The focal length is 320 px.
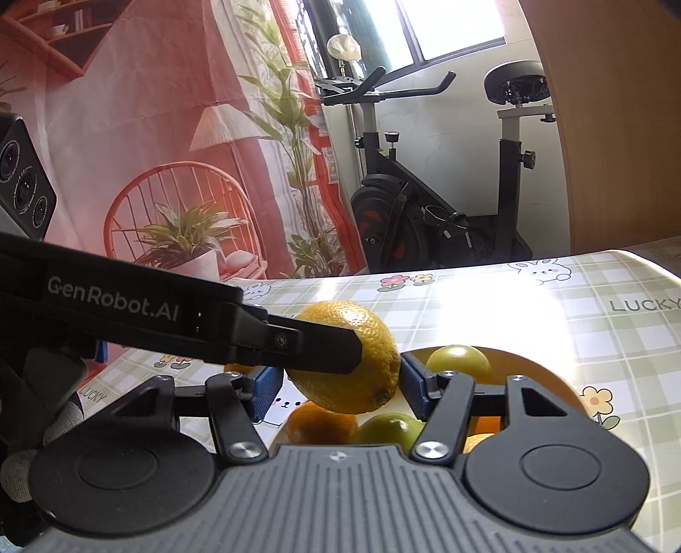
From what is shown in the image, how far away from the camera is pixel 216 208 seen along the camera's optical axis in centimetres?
76.0

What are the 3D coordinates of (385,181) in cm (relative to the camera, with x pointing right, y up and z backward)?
(18.3, 38.1, -116.6)

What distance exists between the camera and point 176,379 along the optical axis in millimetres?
342

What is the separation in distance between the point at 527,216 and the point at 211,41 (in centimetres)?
129.2

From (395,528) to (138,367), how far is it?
0.478 m

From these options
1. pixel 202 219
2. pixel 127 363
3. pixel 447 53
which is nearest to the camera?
pixel 127 363

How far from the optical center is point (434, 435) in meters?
0.062

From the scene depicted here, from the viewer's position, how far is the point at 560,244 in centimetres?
103.5

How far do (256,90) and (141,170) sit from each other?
44.5cm

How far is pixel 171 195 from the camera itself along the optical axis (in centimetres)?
68.1

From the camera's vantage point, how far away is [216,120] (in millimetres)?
744

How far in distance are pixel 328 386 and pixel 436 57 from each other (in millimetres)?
1533

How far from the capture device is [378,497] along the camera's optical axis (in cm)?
4.5

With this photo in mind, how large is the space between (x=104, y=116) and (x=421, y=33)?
135.1 centimetres

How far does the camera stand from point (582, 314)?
0.232m

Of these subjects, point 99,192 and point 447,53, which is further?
point 447,53

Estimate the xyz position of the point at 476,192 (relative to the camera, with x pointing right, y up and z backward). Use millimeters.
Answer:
(580, 372, -1203)

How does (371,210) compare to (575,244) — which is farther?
(371,210)

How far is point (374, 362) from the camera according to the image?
0.392 ft

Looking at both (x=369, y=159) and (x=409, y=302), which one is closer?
(x=409, y=302)

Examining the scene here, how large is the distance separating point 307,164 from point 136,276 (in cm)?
107.6

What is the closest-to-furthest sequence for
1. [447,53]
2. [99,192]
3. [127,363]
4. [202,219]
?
[127,363] → [99,192] → [202,219] → [447,53]

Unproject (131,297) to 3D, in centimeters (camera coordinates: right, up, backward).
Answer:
(-4.6, -0.4, -6.1)
